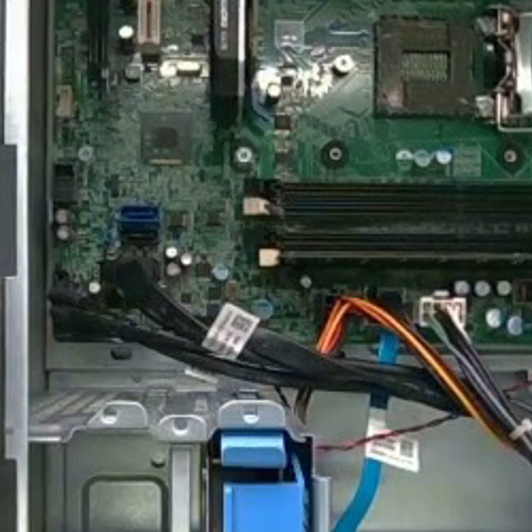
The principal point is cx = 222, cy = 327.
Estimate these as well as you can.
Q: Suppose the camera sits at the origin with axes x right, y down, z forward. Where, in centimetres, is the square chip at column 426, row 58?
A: (8.7, -11.4, 35.8)
